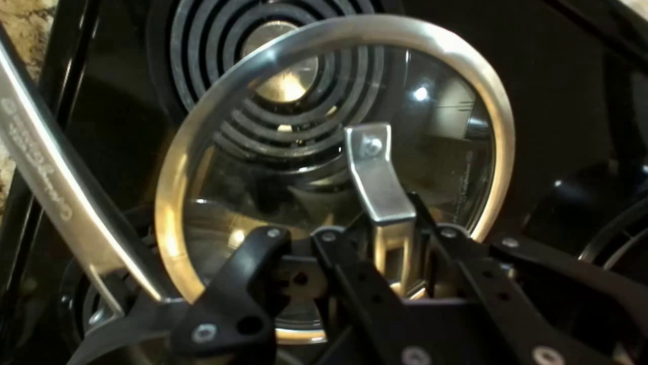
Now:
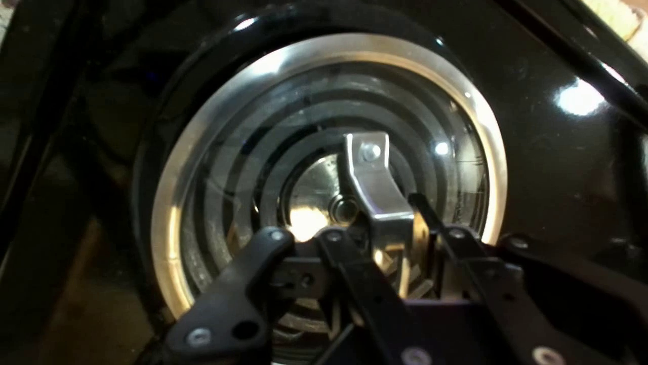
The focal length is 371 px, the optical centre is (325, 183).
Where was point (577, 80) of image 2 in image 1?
out of view
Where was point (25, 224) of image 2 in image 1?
[90, 62]
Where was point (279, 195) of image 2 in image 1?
[233, 50]
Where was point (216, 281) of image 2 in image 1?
on the gripper
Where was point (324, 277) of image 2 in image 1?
on the gripper
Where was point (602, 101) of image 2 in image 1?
out of view
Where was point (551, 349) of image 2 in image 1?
on the gripper
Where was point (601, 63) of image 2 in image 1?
out of view
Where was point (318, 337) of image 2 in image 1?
on the gripper
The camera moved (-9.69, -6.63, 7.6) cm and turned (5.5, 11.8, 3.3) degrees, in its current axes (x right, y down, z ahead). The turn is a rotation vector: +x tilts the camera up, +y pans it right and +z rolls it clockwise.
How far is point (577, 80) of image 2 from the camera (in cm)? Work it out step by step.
In image 1: out of view, so can't triangulate
Estimated depth ≈ 21.5 cm
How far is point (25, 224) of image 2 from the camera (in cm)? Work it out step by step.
In image 1: (90, 62)
Lens distortion: small
With the camera's turn undone = (90, 62) rotated by (-5.5, -11.8, -3.3) degrees = (-33, 101)
Parallax in y = 101 - 224 = -123 px
Pixels from centre = 101 - 183 = -82 px
Depth = (focal length · move down - pixels from centre · move ahead) / parallax = (371 · (-6.63) - (-82) · 7.6) / (-123) = (-2459.73 - (-623.2)) / (-123) = -1836.53 / (-123) = 14.9 cm
